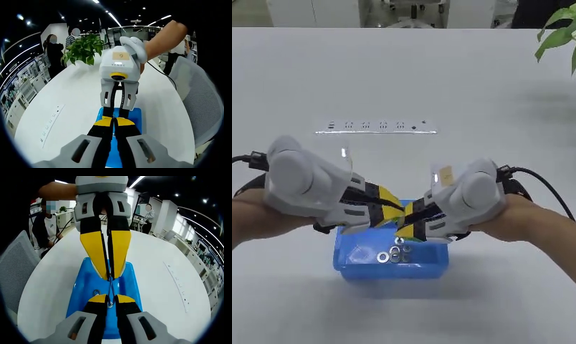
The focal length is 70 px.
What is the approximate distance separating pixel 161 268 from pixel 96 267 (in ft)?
1.057

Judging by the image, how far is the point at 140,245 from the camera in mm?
415

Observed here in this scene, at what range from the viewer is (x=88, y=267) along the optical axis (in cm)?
18.4

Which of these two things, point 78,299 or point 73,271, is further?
point 73,271

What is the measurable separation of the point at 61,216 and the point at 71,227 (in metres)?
0.715

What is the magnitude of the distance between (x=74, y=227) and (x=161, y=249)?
10.438 ft

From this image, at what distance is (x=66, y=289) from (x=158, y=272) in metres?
0.322

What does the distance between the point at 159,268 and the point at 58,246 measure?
0.482m

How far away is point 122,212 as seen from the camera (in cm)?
7.6

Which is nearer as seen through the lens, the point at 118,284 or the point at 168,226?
the point at 118,284

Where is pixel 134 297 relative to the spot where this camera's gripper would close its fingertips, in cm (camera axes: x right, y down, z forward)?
(3.9, 0.9, 0.3)

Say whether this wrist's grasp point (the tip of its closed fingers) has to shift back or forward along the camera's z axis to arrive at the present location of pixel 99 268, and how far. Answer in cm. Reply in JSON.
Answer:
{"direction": "back", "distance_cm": 5.9}

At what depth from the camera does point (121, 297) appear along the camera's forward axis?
0.098 metres

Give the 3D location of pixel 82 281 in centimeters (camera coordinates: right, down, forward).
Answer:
(-6.9, 4.5, 15.4)

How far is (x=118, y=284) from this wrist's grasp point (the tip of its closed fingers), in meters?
0.068

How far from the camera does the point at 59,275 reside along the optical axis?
174 mm

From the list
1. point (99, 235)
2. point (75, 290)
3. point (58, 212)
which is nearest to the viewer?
point (99, 235)

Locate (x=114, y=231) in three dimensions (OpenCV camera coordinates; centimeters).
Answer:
(0.1, -3.0, 6.9)

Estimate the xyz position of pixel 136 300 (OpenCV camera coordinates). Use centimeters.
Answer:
(4.5, 7.3, 12.1)

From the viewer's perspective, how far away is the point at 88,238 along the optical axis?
0.065 meters

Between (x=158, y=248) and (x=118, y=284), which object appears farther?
(x=158, y=248)

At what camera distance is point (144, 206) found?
130.3 centimetres

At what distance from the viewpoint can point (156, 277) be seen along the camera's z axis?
23.7 centimetres

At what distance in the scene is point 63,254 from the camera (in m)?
0.243

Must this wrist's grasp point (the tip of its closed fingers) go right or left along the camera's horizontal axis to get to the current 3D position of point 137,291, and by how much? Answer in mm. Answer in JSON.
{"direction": "right", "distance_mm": 43}

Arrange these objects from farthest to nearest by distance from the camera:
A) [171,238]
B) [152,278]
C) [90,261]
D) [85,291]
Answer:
[171,238] → [152,278] → [90,261] → [85,291]

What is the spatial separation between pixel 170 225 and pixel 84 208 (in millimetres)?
4648
